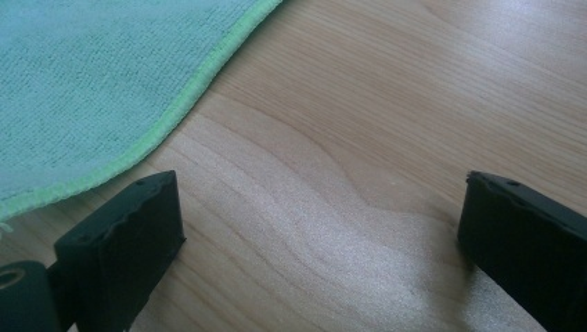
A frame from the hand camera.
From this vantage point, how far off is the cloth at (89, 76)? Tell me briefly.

About 5.0 in.

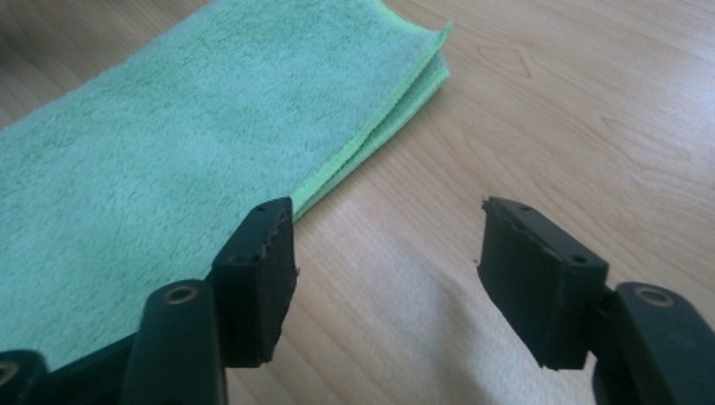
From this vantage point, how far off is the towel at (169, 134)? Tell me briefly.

About 6.4 in.

